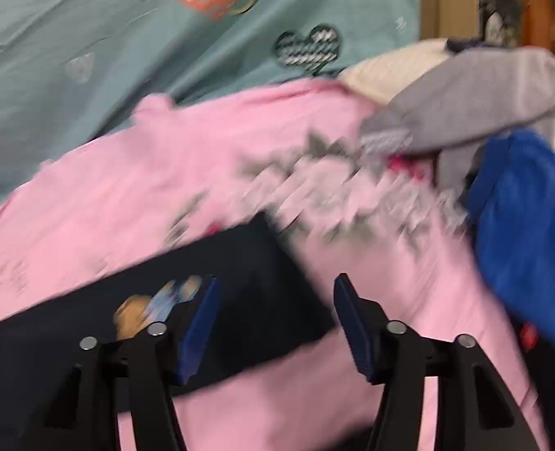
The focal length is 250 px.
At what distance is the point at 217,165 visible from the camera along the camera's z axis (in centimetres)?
28.3

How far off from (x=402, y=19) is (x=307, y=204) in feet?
1.828

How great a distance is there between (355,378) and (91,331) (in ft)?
0.724

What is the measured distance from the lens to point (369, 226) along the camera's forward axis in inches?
8.84

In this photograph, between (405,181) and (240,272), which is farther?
(405,181)

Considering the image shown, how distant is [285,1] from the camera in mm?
320

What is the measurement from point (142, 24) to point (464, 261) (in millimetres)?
528

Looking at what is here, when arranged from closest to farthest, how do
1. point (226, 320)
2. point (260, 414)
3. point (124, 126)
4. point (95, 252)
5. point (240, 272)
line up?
point (260, 414)
point (226, 320)
point (240, 272)
point (95, 252)
point (124, 126)

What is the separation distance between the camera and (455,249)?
0.650 ft

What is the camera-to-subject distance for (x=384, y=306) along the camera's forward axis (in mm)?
176

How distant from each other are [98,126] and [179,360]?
439mm

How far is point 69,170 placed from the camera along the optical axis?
30.8 centimetres

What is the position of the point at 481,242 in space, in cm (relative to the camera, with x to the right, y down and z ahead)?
(18.5, 1.7, 17.3)

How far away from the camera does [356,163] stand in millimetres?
274

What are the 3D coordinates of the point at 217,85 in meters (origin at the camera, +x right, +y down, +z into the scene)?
(-0.107, -0.249, 0.392)

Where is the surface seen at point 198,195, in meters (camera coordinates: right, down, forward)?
(-0.086, -0.032, 0.264)

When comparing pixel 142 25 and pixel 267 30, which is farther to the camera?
pixel 267 30

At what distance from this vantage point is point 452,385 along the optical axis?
5.2 cm

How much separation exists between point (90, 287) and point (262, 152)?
0.793 feet

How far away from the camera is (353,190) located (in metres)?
0.252

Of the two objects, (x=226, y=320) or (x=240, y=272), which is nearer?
(x=226, y=320)

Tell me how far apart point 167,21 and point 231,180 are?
0.968ft

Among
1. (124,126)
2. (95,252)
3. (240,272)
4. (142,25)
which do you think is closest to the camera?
(240,272)
